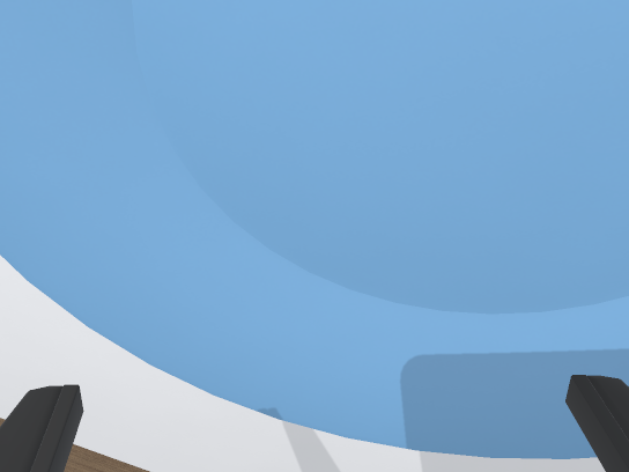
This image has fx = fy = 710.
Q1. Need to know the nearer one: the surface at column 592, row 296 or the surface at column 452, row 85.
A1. surface at column 452, row 85

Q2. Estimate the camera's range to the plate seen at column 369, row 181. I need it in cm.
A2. 15.5

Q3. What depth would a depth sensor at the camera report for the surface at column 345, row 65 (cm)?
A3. 13.5

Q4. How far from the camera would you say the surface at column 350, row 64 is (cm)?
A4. 13.4

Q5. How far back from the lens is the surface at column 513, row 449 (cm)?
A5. 20.4

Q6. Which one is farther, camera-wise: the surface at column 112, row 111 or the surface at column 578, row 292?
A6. surface at column 578, row 292

